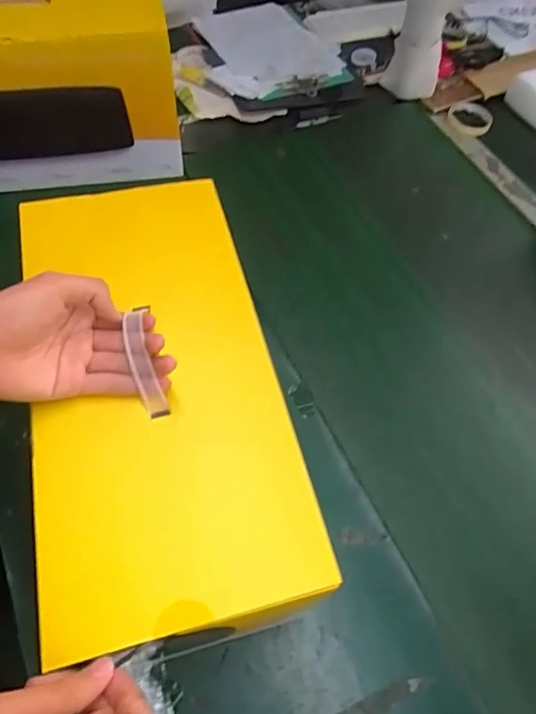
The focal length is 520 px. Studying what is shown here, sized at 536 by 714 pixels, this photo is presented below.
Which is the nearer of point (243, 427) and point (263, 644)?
point (243, 427)

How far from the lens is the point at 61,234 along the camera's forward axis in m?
0.553

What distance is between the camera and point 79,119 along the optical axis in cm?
78.5

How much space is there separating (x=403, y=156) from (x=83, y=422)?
0.801 m

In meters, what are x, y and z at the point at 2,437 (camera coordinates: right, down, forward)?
(-0.335, 0.102, 0.653)

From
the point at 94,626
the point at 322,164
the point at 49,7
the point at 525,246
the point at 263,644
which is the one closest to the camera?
the point at 94,626

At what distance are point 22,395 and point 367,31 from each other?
4.039 feet

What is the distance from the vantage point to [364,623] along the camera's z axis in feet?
1.845

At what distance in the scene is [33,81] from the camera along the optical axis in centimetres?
72.4

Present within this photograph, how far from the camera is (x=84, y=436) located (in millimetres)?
391

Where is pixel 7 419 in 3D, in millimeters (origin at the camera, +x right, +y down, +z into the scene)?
(-328, 78, 652)

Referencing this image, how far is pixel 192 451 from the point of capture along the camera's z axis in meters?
0.399

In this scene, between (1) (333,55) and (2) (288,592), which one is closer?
(2) (288,592)

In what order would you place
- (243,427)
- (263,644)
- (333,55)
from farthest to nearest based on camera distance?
(333,55) → (263,644) → (243,427)

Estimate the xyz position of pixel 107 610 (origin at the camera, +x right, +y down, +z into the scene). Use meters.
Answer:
(-0.103, 0.163, 0.332)

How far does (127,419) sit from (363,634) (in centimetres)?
36.2

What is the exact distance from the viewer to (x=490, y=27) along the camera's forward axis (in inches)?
47.03

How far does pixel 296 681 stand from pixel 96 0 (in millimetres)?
924

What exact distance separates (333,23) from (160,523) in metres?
1.309

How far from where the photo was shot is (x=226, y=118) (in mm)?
1021

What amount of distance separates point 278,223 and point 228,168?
5.65 inches

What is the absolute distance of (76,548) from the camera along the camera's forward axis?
353 millimetres

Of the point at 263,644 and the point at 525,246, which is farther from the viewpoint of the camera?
the point at 525,246
